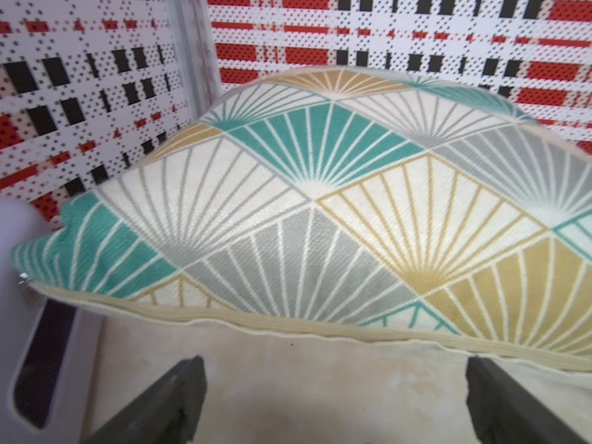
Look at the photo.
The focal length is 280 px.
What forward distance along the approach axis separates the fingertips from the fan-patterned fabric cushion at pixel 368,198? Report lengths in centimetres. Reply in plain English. 7.5 cm.
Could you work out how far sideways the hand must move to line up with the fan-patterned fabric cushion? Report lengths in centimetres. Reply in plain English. 1.9 cm right or so.
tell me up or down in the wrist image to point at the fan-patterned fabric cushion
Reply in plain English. Move the hand up.
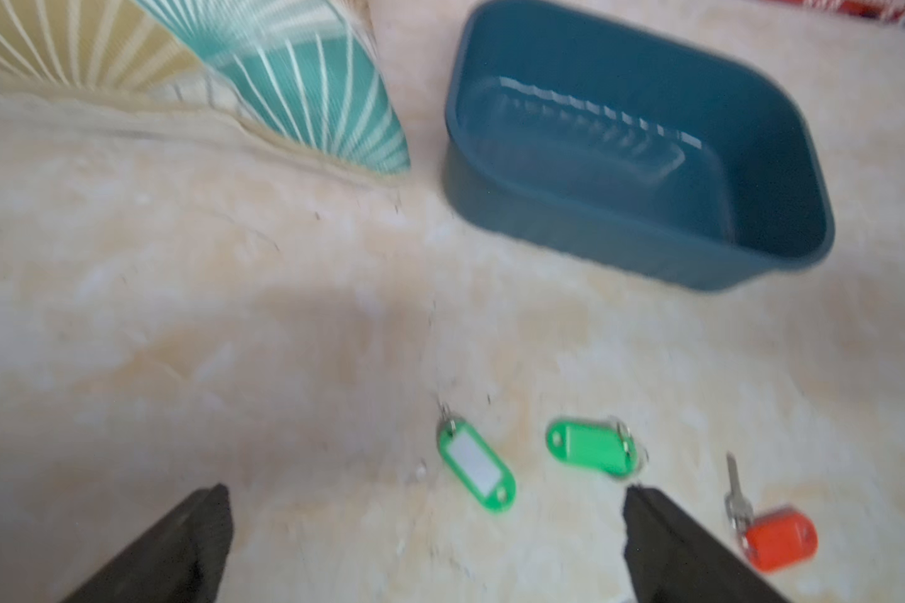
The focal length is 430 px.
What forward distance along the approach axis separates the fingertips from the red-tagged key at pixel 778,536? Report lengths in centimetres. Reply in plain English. 8.5 cm.
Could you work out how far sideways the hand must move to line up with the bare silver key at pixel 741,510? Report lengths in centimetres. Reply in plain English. 18.2 cm right or so.
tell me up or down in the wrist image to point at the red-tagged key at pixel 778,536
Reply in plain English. Move the hand down.
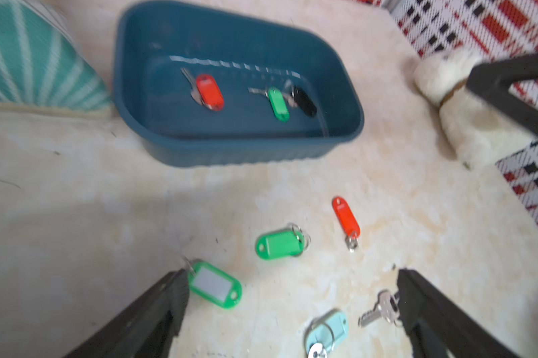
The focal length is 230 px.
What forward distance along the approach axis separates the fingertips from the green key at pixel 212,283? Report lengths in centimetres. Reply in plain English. 6.2 cm.
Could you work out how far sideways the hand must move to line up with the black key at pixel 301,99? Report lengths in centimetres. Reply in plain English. 1.6 cm right or so.
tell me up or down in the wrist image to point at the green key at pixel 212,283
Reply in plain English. Move the hand down.
